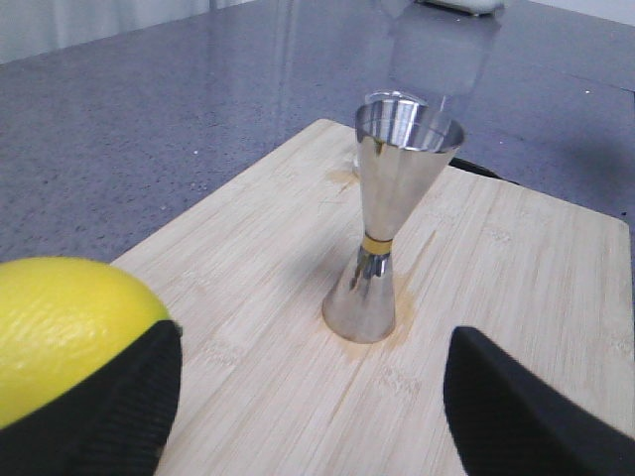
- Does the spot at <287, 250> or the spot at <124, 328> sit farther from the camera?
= spot at <287, 250>
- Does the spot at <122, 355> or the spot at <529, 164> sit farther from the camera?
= spot at <529, 164>
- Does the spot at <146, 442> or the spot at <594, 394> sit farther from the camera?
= spot at <594, 394>
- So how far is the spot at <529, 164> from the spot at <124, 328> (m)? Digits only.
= 0.435
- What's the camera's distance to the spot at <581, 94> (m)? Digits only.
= 0.691
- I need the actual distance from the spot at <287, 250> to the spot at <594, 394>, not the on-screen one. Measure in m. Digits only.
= 0.182
